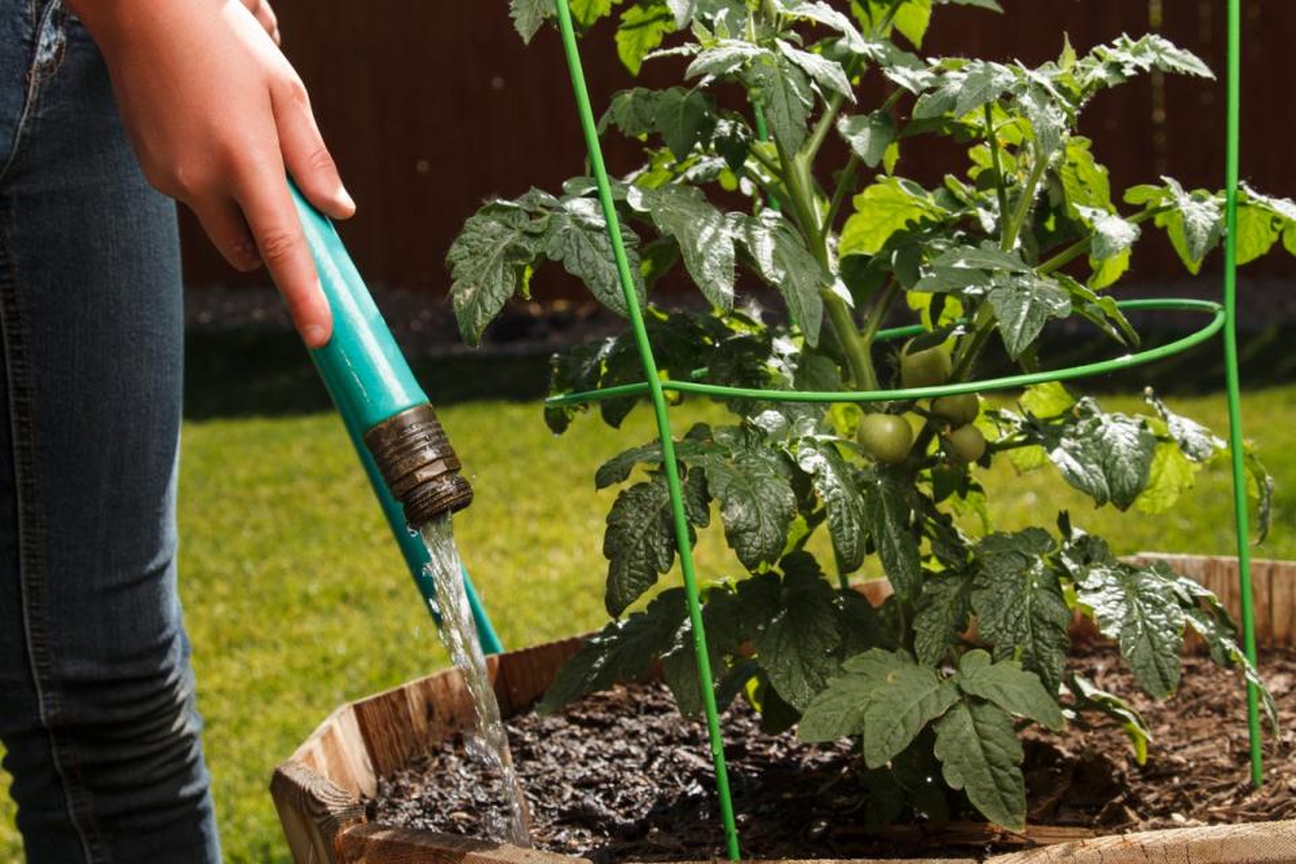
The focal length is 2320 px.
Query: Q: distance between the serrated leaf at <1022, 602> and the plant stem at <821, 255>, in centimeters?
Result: 20
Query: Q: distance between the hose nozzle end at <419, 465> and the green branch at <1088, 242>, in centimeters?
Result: 35
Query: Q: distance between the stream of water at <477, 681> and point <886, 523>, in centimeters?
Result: 20
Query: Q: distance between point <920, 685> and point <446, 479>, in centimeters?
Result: 24
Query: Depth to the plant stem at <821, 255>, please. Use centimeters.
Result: 110
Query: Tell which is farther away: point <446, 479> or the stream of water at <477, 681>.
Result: stream of water at <477, 681>
